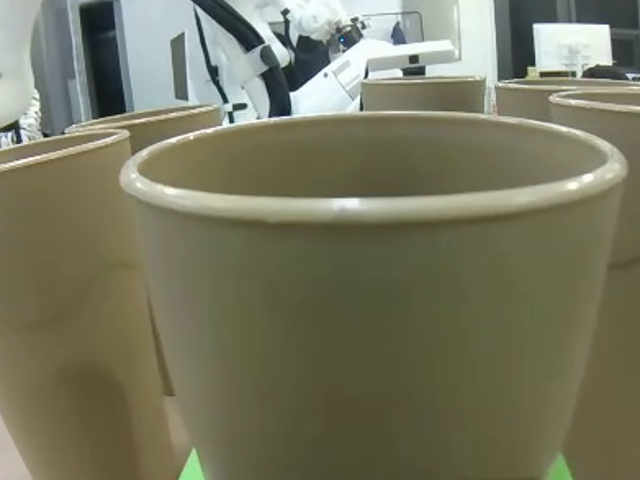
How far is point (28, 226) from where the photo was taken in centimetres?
17.2

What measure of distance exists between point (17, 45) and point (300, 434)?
29.18 inches

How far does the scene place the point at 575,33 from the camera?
15.652 ft

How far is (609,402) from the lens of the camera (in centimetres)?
19.9

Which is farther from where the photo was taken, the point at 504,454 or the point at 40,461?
the point at 40,461

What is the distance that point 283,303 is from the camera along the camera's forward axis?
0.064m

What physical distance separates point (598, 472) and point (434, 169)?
0.167 m

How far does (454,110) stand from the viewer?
1.200 ft

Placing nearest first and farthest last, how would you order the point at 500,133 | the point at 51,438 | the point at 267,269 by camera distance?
the point at 267,269 < the point at 500,133 < the point at 51,438

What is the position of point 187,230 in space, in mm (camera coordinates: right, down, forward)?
(-15, -1, 66)

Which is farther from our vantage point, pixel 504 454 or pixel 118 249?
pixel 118 249

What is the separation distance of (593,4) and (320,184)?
657.1 centimetres

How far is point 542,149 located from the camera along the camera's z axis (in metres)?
0.102

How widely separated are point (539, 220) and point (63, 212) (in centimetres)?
15.8

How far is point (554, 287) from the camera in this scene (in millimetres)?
67

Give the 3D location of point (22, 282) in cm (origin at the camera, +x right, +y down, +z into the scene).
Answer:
(-9.8, 1.3, 17.6)

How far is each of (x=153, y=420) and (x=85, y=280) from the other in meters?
0.074

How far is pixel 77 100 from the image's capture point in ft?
18.889

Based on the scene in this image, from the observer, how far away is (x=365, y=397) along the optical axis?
0.067 m

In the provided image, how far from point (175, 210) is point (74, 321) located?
14.5 cm

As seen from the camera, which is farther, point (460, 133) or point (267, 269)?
point (460, 133)

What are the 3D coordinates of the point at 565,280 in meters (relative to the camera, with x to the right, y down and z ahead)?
(0.030, 0.005, 0.068)

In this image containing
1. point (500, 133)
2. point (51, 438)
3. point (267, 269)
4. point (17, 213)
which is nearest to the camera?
point (267, 269)
